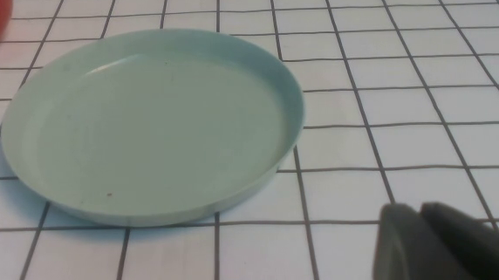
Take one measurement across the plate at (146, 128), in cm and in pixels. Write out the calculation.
Actual size ≈ 18.6 cm
Opposite edges: (1, 135), (302, 120)
Size in pixels = √((302 − 1)² + (135 − 120)²) = 301 px
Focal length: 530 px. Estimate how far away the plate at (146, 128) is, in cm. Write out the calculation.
Depth = focal length × actual size / size in pixels = 530 × 18.6 / 301 = 32.8 cm
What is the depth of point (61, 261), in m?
0.28
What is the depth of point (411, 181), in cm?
30.9
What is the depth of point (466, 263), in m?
0.09
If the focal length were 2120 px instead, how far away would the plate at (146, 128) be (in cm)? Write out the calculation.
Depth = focal length × actual size / size in pixels = 2120 × 18.6 / 301 = 131.0 cm
